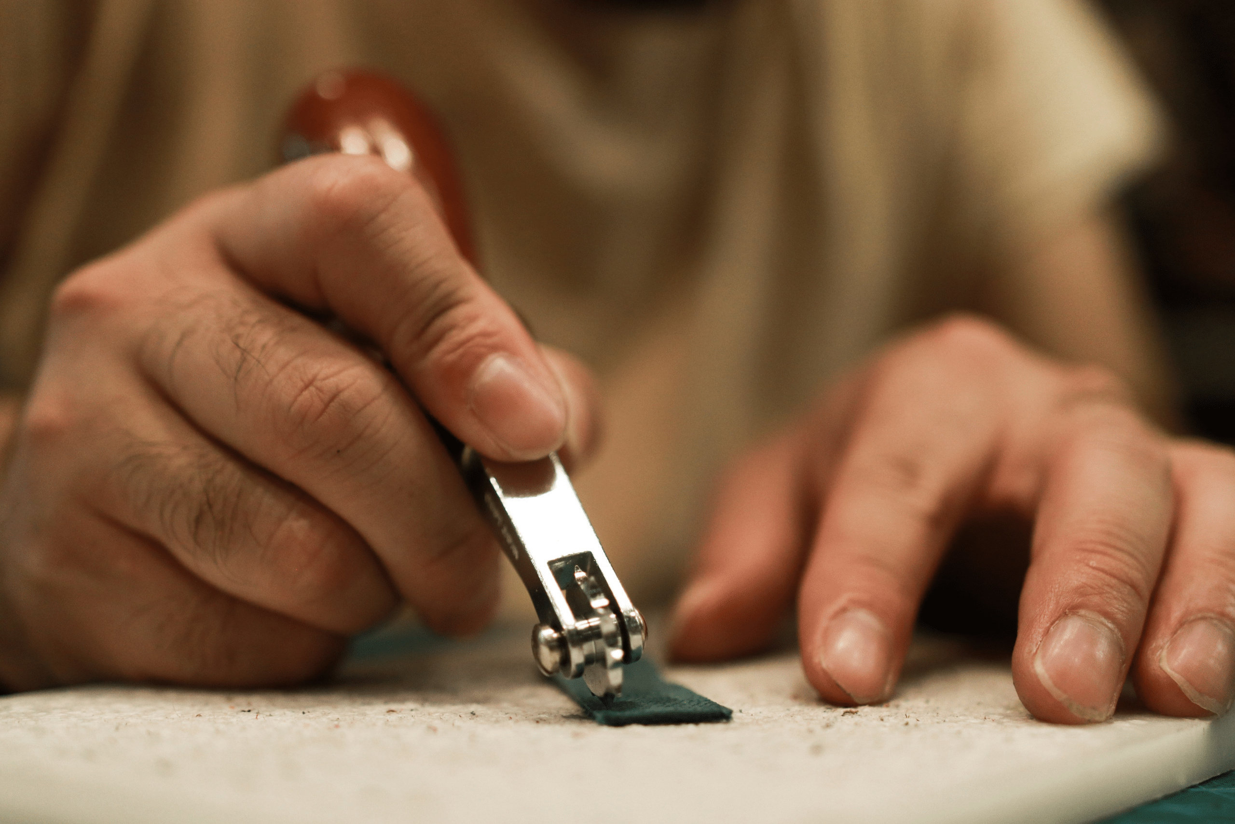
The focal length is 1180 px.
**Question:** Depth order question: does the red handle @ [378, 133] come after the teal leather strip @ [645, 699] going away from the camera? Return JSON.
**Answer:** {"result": true}

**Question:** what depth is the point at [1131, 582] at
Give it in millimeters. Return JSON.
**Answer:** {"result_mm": 162}

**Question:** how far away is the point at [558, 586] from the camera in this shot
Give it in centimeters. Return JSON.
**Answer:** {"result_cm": 15.8}

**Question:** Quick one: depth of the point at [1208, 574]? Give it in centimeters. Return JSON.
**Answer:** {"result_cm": 16.7}

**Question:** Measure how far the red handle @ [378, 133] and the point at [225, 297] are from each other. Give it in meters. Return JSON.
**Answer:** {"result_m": 0.041}

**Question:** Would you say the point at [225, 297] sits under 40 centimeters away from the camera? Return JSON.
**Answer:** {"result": true}

